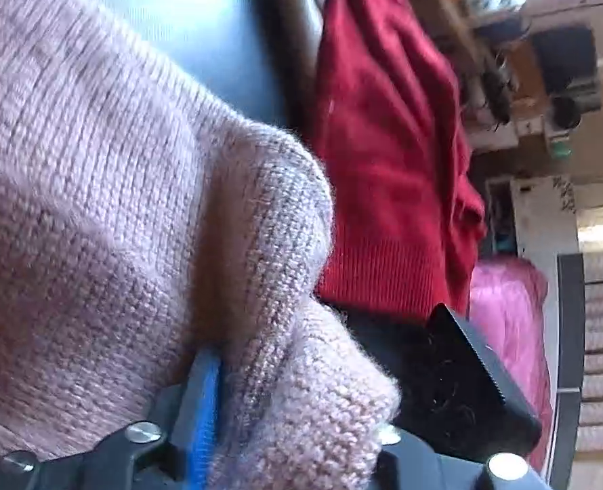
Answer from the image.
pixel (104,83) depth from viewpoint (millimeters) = 110
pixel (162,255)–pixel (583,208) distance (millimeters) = 3044
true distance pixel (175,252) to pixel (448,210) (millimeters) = 329
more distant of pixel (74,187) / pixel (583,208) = pixel (583,208)
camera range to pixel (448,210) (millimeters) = 392
